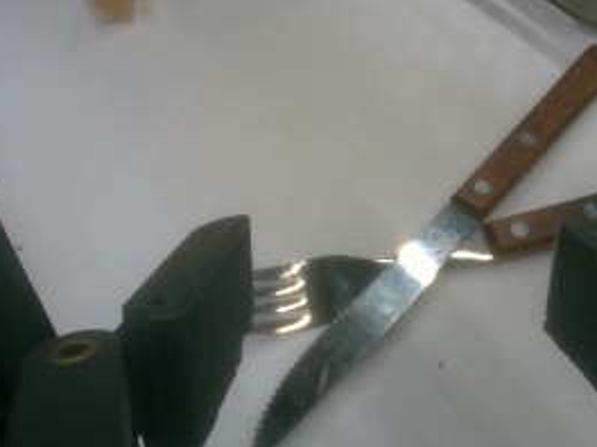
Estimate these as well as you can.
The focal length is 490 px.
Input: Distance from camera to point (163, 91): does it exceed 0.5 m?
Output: no
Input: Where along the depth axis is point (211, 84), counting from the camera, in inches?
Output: 8.8 in
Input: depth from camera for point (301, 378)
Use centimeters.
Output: 15.7 cm
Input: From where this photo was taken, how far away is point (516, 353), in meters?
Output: 0.153 m
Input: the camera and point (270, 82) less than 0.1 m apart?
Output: no
